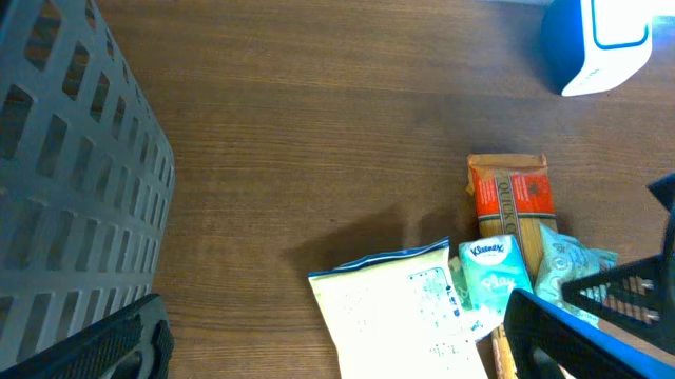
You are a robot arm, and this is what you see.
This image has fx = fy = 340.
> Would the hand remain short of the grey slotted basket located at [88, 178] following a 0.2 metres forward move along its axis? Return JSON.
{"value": false}
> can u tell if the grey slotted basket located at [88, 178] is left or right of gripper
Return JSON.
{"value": "left"}
